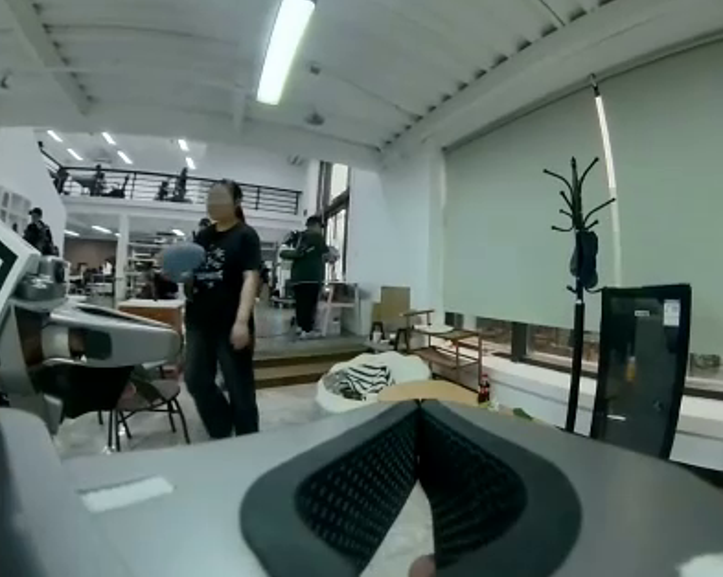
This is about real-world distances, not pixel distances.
Operator: How far from point (x=350, y=146) is point (x=479, y=78)?
Robot: Taking depth into account, point (x=479, y=78) and point (x=350, y=146) are 1.8 metres apart.
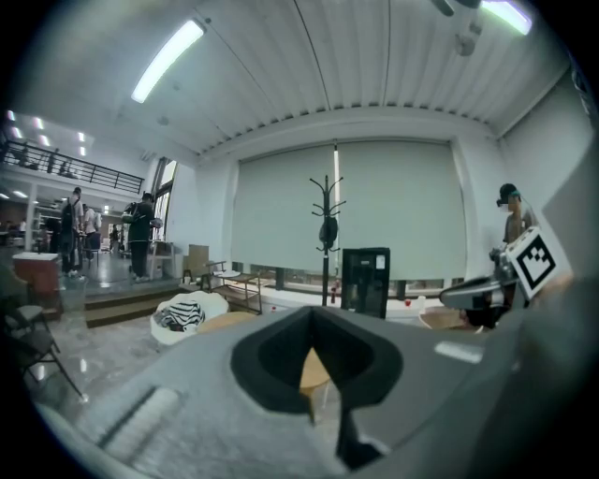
Operator: How far from point (x=315, y=172) is point (x=251, y=122)?
Robot: Taking depth into account, point (x=251, y=122) and point (x=315, y=172) are 1.2 metres apart.
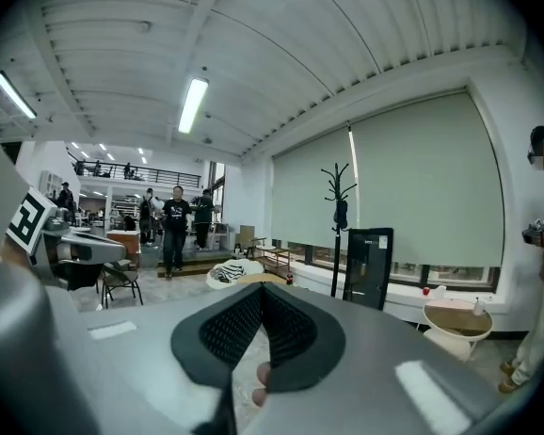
Operator: How far from point (x=191, y=248) is point (x=170, y=143)?
Robot: Taking depth into account, point (x=170, y=143) and point (x=191, y=248) are 2.5 metres apart.
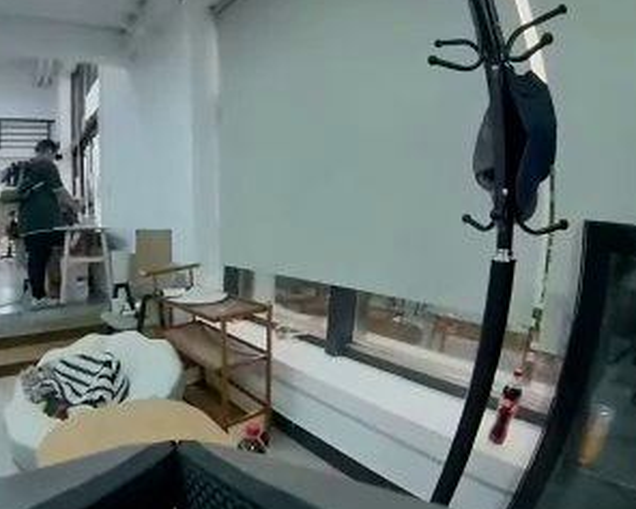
Operator: How far from point (x=91, y=241) is point (x=323, y=342)?
Robot: Taking depth into account, point (x=323, y=342) and point (x=91, y=241) are 2.2 metres apart.
